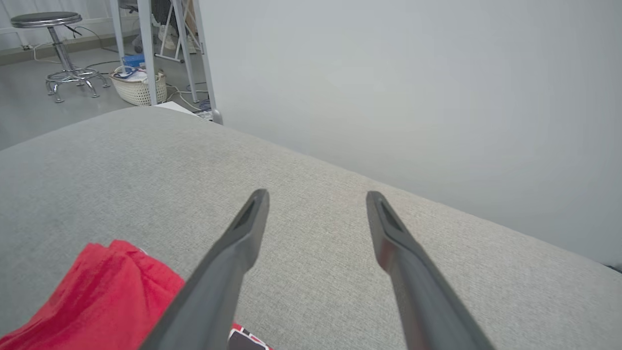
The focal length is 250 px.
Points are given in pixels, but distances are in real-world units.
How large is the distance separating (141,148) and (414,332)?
19.92 inches

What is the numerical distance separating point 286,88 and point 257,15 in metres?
0.188

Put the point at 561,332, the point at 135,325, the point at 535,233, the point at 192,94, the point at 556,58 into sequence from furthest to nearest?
1. the point at 192,94
2. the point at 535,233
3. the point at 556,58
4. the point at 561,332
5. the point at 135,325

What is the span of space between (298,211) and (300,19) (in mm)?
460

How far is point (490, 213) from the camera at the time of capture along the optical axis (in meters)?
0.566

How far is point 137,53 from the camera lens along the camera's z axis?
2.448 metres

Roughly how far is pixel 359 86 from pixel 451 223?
0.357 meters

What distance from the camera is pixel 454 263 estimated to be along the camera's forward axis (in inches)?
11.65

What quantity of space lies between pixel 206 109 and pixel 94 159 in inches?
45.19

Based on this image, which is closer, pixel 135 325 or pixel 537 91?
pixel 135 325

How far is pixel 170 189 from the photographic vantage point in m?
0.354

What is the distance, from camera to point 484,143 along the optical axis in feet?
1.634

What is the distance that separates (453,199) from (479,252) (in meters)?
0.307

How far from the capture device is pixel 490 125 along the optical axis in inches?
18.78

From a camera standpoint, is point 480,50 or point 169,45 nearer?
point 480,50

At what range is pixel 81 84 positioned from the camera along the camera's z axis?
172.1cm

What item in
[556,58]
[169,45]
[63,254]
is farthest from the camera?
[169,45]

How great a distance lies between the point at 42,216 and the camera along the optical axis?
304 millimetres

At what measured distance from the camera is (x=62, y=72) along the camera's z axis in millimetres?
1542

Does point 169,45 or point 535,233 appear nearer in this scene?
point 535,233

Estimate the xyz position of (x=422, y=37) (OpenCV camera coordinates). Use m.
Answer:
(0.209, -0.259, 0.456)

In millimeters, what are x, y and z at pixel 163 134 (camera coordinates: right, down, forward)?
(-293, -79, 479)

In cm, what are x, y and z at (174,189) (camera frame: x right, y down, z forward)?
(-20.0, 2.1, 35.4)
